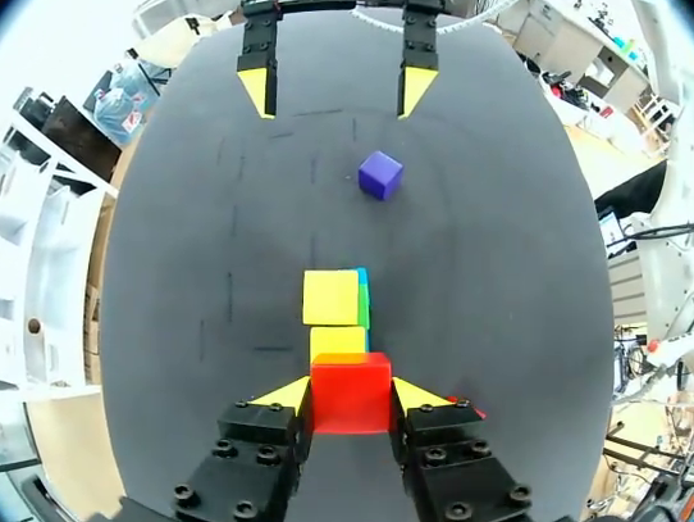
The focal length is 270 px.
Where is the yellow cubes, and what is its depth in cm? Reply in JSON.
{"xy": [332, 298], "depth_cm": 15.0}
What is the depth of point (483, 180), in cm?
26.1
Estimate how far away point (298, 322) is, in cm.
23.6
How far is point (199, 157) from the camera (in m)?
0.276
